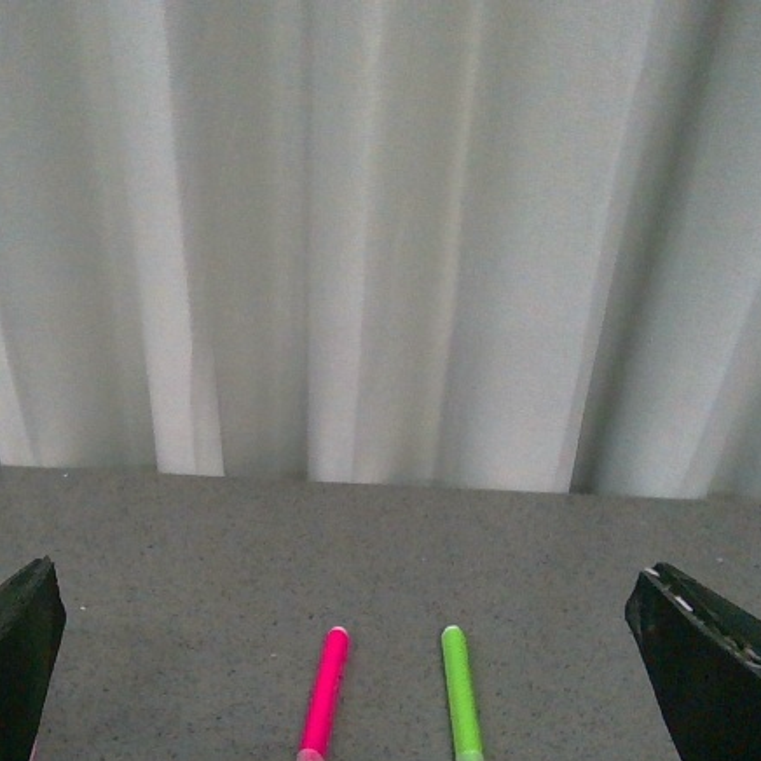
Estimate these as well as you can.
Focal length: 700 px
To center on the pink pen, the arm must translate right.
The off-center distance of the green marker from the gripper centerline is 4 in to the right.
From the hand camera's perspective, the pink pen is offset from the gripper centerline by 11 in down.
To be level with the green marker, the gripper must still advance 9 in.
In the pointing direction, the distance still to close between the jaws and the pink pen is 9 in.
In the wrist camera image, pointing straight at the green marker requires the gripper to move down.
